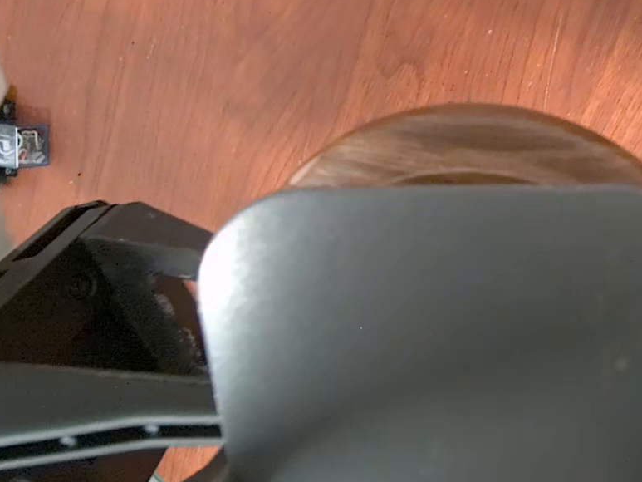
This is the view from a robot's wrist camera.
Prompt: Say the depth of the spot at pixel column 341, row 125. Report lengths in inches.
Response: 11.5 in

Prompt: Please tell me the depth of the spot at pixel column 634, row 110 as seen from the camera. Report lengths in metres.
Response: 0.202 m

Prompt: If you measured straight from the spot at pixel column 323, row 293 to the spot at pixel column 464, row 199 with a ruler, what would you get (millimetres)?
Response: 22 mm

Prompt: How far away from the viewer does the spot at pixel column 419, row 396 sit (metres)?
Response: 0.078 m

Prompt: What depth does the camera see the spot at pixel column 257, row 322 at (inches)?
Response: 3.1 in

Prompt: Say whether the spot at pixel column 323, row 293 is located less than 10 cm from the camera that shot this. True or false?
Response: true

